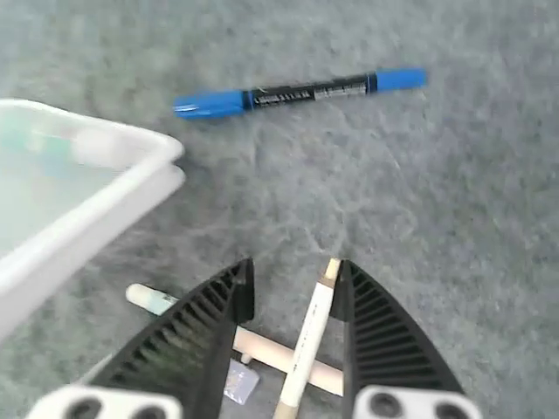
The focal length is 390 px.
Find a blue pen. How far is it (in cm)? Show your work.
Pixel: (297, 92)
Edges: (174, 109), (427, 77)
Apparent span = sqrt((427 - 174)^2 + (109 - 77)^2) = 255 px
Real span ≈ 14.9 cm
Distance from the camera = focal length * real span / apparent span = 390 * 14.9 / 255 = 22.8 cm
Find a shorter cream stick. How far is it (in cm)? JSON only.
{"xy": [266, 350], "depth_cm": 21.4}
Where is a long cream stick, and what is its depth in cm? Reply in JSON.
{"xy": [307, 345], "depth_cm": 19.6}
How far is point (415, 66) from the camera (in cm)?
22.9
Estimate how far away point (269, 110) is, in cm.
23.6
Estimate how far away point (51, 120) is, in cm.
24.8
